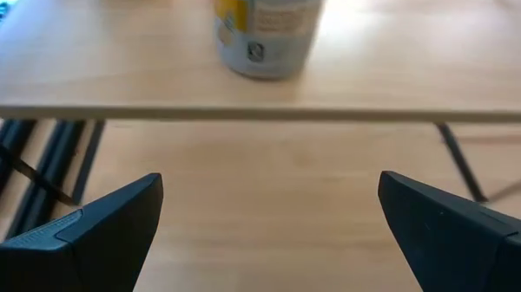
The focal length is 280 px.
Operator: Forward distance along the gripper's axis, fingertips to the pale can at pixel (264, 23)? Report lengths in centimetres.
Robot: I'd say 4 cm.
